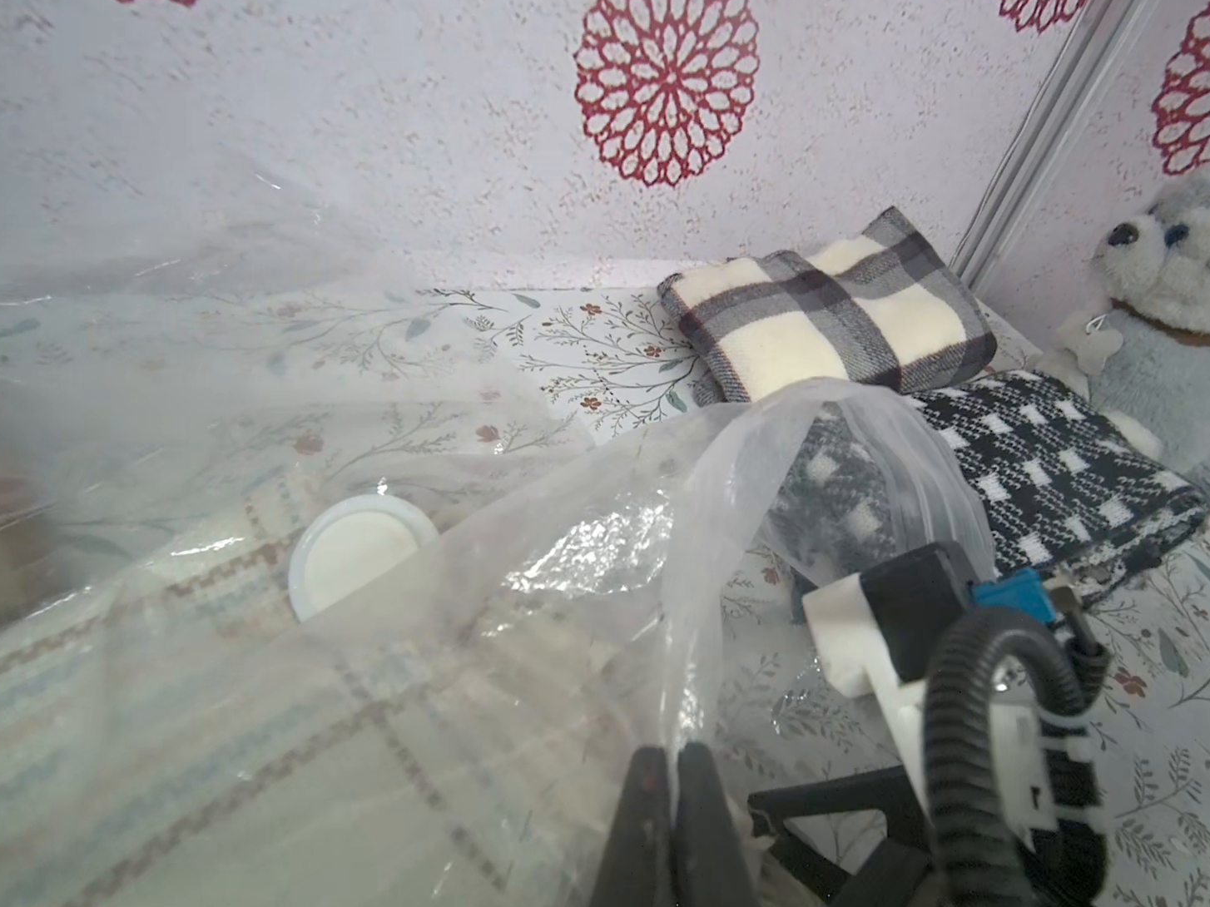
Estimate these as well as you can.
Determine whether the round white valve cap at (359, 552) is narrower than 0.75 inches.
Nope.

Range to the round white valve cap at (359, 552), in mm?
Roughly 259 millimetres.

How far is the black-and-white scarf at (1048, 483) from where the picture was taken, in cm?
35.9 centimetres from the camera.

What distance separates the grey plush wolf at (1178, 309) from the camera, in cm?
The depth is 39.4 centimetres.

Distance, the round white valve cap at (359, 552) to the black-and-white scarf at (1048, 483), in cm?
I'd say 39.8 centimetres.

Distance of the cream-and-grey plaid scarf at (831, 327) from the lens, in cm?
43.8 centimetres from the camera.

